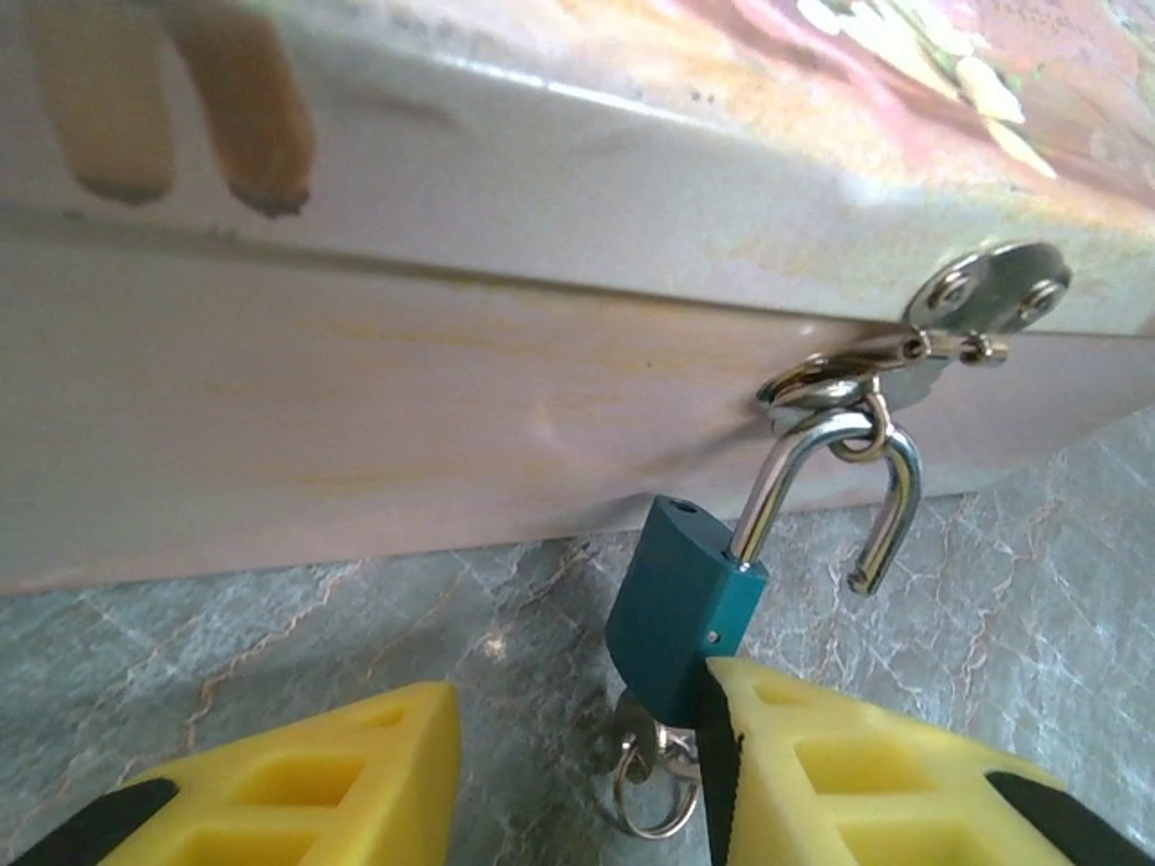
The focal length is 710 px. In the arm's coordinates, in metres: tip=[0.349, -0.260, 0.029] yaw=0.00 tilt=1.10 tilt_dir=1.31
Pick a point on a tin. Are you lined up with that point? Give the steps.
Tin: pixel (452, 397)
Where the gripper would land if it went straight down: (523, 724)
Gap right in the picture ≈ -0.028 m
Gap up in the picture ≈ 0.020 m
Picture right, in the arm's axes = (cos(yaw), sin(yaw)) = (cos(0.00), sin(0.00)) = (1.000, 0.000)
Picture up, in the arm's axes = (-sin(yaw), cos(yaw)) = (0.000, 1.000)
Move = gap right × picture right + gap up × picture up = -0.028 × (1.000, 0.000) + 0.020 × (0.000, 1.000) = (-0.028, 0.020) m
Goal = tip + move = (0.349, -0.260) + (-0.028, 0.020) = (0.321, -0.240) m
Length of the move = √((-0.028)² + 0.020²) = 0.034 m
Lined up (within 0.02 m)? 0.034 ≥ 0.02, so no
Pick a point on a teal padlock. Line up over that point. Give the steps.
Teal padlock: pixel (683, 614)
Where the gripper would land if it went straight down: (523, 724)
Gap right in the picture ≈ 0.010 m
Gap up in the picture ≈ 0.008 m
Picture right, in the arm's axes = (cos(yaw), sin(yaw)) = (cos(0.00), sin(0.00)) = (1.000, 0.000)
Picture up, in the arm's axes = (-sin(yaw), cos(yaw)) = (0.000, 1.000)
Move = gap right × picture right + gap up × picture up = 0.010 × (1.000, 0.000) + 0.008 × (0.000, 1.000) = (0.010, 0.008) m
Goal = tip + move = (0.349, -0.260) + (0.010, 0.008) = (0.359, -0.252) m
Length of the move = √(0.010² + 0.008²) = 0.013 m
Already lined up (within 0.02 m)? 0.013 < 0.02, so yes
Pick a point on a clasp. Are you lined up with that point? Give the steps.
Clasp: pixel (849, 370)
Where the gripper would land if it went straight down: (523, 724)
Gap right in the picture ≈ 0.014 m
Gap up in the picture ≈ 0.027 m
Picture right, in the arm's axes = (cos(yaw), sin(yaw)) = (cos(0.00), sin(0.00)) = (1.000, 0.000)
Picture up, in the arm's axes = (-sin(yaw), cos(yaw)) = (0.000, 1.000)
Move = gap right × picture right + gap up × picture up = 0.014 × (1.000, 0.000) + 0.027 × (0.000, 1.000) = (0.014, 0.027) m
Goal = tip + move = (0.349, -0.260) + (0.014, 0.027) = (0.363, -0.233) m
Length of the move = √(0.014² + 0.027²) = 0.030 m
Lined up (within 0.02 m)? 0.030 ≥ 0.02, so no
